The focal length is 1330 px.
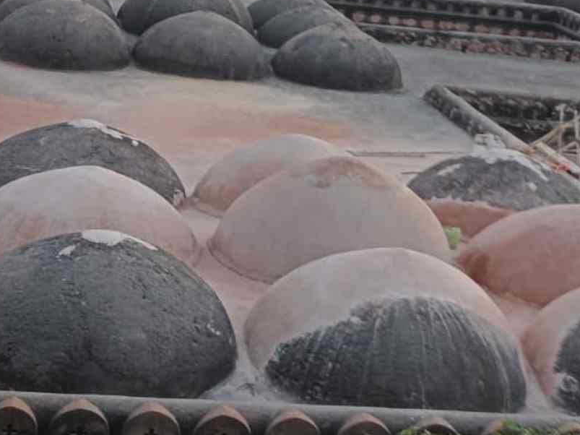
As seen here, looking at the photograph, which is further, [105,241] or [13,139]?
[13,139]

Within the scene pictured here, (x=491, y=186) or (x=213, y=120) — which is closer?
(x=491, y=186)

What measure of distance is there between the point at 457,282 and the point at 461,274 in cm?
23

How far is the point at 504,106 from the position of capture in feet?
68.3

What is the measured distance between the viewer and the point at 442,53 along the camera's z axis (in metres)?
25.9

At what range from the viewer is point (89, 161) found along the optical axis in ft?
36.4

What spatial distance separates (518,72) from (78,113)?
1090cm

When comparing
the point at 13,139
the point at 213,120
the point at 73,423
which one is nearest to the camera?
the point at 73,423

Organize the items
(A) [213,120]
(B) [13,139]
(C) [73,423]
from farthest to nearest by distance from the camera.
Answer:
(A) [213,120], (B) [13,139], (C) [73,423]

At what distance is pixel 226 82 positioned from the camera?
19.4 metres

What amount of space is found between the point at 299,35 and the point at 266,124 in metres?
4.41

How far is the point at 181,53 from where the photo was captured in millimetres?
19481

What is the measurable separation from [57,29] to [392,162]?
20.2 feet

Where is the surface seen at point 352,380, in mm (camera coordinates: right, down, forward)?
(374, 969, 7933)

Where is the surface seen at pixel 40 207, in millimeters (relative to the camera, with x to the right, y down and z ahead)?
(-1755, -69, 9427)

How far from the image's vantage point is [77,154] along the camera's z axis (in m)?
11.2

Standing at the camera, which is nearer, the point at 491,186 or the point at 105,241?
the point at 105,241

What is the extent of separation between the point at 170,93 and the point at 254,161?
667 centimetres

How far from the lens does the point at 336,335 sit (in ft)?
26.4

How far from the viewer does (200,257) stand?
10.3 meters

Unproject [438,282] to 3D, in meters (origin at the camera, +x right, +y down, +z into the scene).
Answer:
(0.94, 0.41, 8.42)

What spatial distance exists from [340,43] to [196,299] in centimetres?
1220

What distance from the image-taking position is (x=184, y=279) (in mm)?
8462
